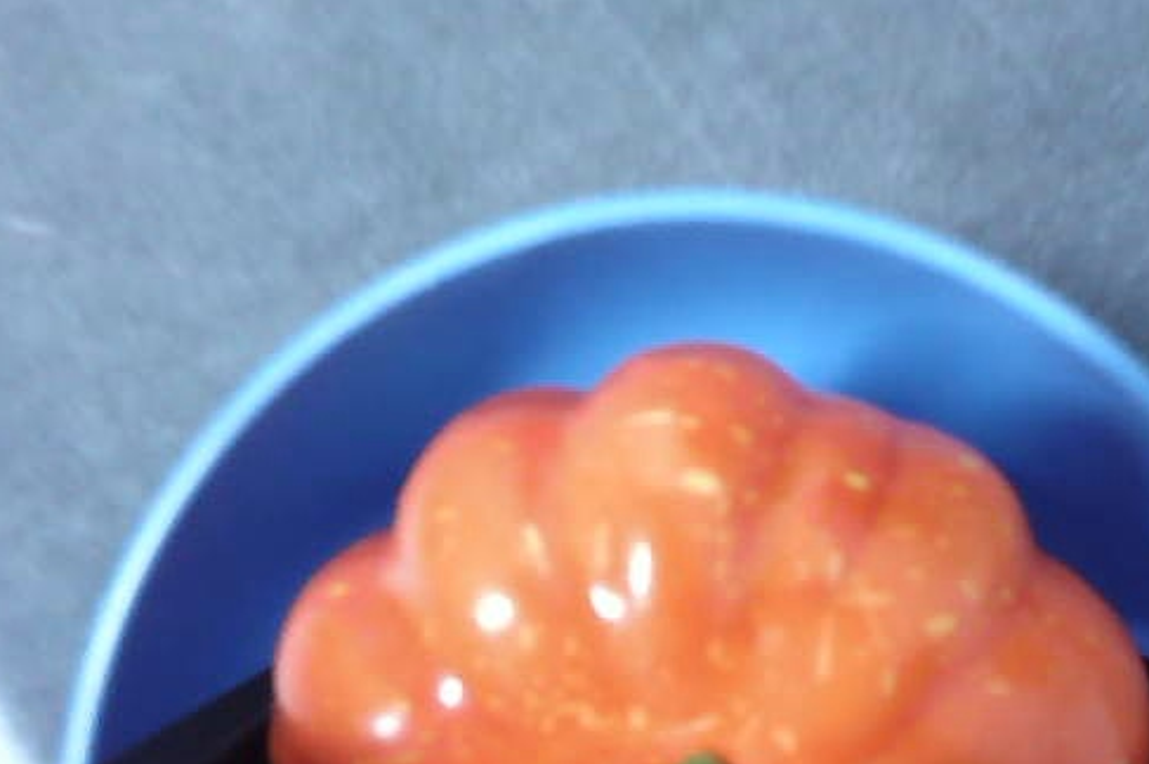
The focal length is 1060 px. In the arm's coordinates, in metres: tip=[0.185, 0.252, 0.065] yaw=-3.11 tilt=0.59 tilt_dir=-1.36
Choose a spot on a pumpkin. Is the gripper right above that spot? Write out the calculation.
Pumpkin: at (713, 649)
Where the gripper would land: (716, 662)
Offset right in the image ~ 0.005 m
Offset up in the image ~ 0.002 m
Image right, in the arm's axes = (cos(yaw), sin(yaw)) = (cos(-3.11), sin(-3.11)) = (-1.000, -0.032)
Image up, in the arm's axes = (-sin(yaw), cos(yaw)) = (0.032, -1.000)
Move = offset right * image right + offset up * image up = 0.005 * (-1.000, -0.032) + 0.002 * (0.032, -1.000) = (-0.005, -0.002) m
Goal = tip + move = (0.185, 0.252) + (-0.005, -0.002) = (0.180, 0.250) m
Distance to move = sqrt((-0.005)**2 + (-0.002)**2) = 0.005 m
Lined up (within 0.02 m)? 0.005 < 0.02, so yes
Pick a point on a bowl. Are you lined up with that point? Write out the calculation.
Bowl: at (291, 456)
Where the gripper would land: (716, 662)
Offset right in the image ~ -0.050 m
Offset up in the image ~ 0.024 m
Image right, in the arm's axes = (cos(yaw), sin(yaw)) = (cos(-3.11), sin(-3.11)) = (-1.000, -0.032)
Image up, in the arm's axes = (-sin(yaw), cos(yaw)) = (0.032, -1.000)
Move = offset right * image right + offset up * image up = -0.050 * (-1.000, -0.032) + 0.024 * (0.032, -1.000) = (0.051, -0.022) m
Goal = tip + move = (0.185, 0.252) + (0.051, -0.022) = (0.236, 0.230) m
Distance to move = sqrt(0.051**2 + (-0.022)**2) = 0.056 m
Lined up (within 0.02 m)? 0.056 >= 0.02, so no
